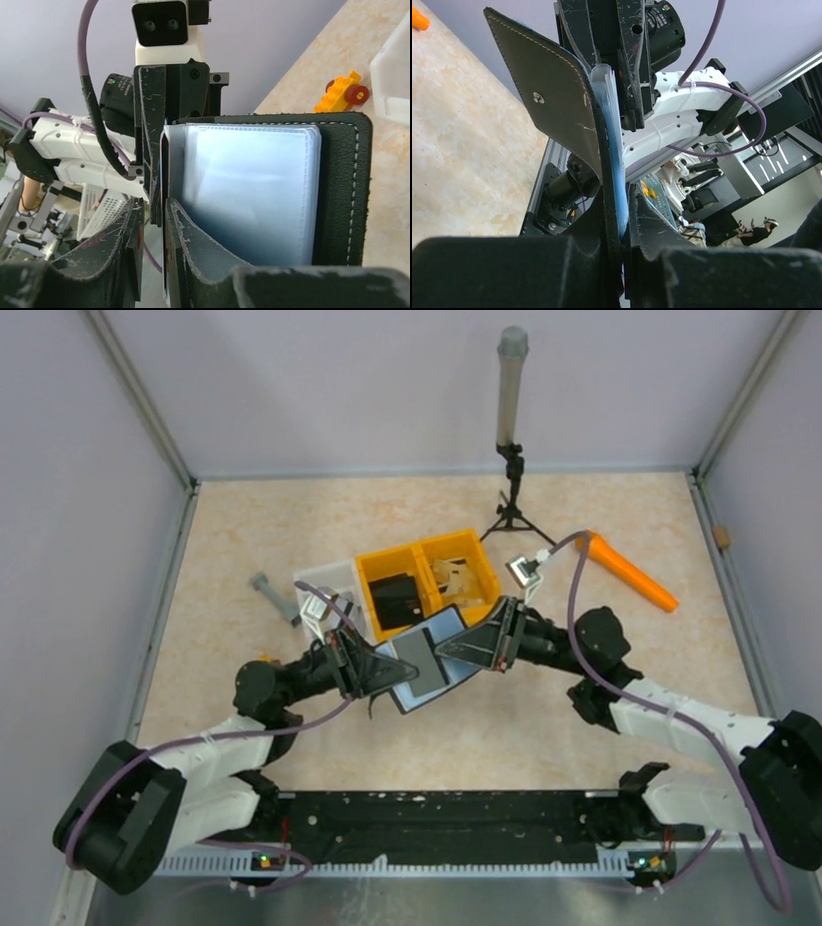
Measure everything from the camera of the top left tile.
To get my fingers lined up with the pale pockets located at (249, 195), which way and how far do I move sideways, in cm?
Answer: Best guess: 3.7 centimeters to the right.
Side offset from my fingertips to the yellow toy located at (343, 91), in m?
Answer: Should be 0.260 meters to the right.
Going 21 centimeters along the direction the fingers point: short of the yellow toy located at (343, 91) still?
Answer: yep
